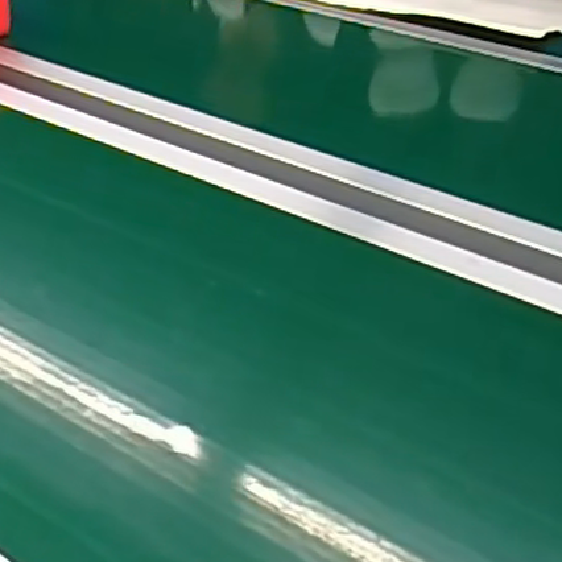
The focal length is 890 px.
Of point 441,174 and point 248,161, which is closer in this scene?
point 248,161

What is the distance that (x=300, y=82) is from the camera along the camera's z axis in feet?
5.596

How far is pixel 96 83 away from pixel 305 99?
2.285 ft

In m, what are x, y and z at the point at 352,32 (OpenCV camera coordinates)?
(0.126, -0.435, 1.554)

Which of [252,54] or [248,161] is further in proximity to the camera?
[252,54]

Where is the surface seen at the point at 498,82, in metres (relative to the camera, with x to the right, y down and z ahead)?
(0.368, -0.338, 1.530)

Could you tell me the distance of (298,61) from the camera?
1692 mm

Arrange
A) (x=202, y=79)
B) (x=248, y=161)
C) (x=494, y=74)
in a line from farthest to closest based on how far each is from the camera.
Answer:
(x=202, y=79)
(x=494, y=74)
(x=248, y=161)

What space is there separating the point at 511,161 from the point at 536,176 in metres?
0.054

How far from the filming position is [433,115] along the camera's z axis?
1.589m

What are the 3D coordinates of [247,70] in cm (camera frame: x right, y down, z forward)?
(-6.8, -43.0, 180.7)

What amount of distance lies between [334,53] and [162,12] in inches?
22.91

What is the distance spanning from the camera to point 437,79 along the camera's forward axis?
1561mm

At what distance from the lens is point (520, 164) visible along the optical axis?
1.546 m

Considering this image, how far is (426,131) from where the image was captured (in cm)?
160.5

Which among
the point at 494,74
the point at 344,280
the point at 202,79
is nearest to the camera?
the point at 344,280

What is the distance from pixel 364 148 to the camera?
5.478 ft

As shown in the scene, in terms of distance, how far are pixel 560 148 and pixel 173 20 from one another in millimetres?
963

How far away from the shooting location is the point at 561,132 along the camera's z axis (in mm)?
1478

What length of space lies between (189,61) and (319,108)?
52.5 centimetres

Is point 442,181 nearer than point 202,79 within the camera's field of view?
Yes

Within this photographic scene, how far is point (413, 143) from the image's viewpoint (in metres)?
1.619

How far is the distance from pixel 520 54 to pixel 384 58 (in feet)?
1.188
